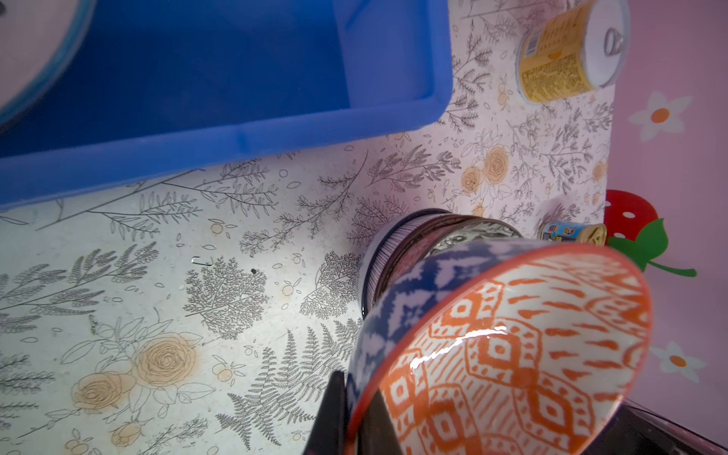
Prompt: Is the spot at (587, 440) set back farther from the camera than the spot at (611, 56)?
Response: no

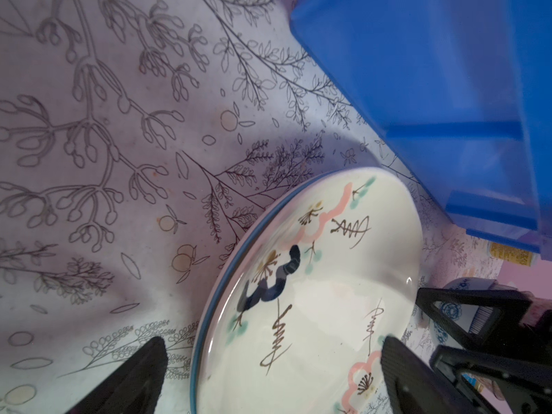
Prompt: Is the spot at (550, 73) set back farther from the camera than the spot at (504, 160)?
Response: no

